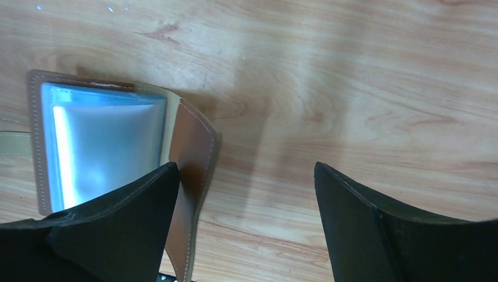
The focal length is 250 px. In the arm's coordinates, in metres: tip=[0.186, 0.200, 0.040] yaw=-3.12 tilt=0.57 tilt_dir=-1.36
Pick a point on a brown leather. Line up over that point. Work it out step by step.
Brown leather: at (191, 142)
Spot straight below the gripper: (243, 152)
Gap right in the image ≈ -0.025 m
Gap up in the image ≈ 0.019 m
Image right, in the arm's axes = (cos(yaw), sin(yaw)) = (cos(-3.12), sin(-3.12)) = (-1.000, -0.022)
Image up, in the arm's axes = (-sin(yaw), cos(yaw)) = (0.022, -1.000)
Move = gap right × image right + gap up × image up = -0.025 × (-1.000, -0.022) + 0.019 × (0.022, -1.000) = (0.025, -0.018) m
New position = tip + move = (0.186, 0.200) + (0.025, -0.018) = (0.211, 0.182) m
Distance to move = √(0.025² + (-0.018)²) = 0.031 m
Already lined up (within 0.02 m)? 0.031 ≥ 0.02, so no
